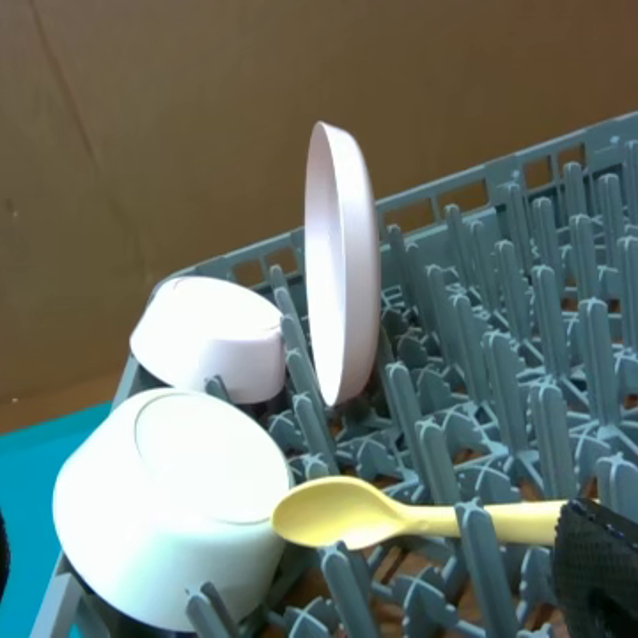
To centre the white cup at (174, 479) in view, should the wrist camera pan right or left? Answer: Left
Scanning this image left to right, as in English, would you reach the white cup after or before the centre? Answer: Before
